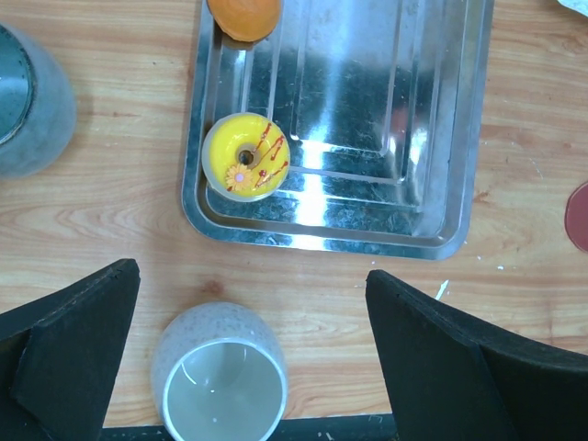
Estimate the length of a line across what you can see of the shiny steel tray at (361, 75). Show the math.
Actual span ~ 25.8 cm
Opposite edges: (191, 104), (478, 132)
Span in the image = sqrt((478 - 191)**2 + (132 - 104)**2) = 288 px
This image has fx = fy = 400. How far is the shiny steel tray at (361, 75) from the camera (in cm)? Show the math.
Depth = focal length * actual span / span in the image = 400 * 25.8 / 288 = 35.8 cm
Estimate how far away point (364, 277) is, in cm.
35.4
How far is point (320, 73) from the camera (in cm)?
33.9
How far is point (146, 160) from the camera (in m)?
0.32
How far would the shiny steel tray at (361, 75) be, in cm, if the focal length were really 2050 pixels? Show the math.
Depth = focal length * actual span / span in the image = 2050 * 25.8 / 288 = 183.6 cm
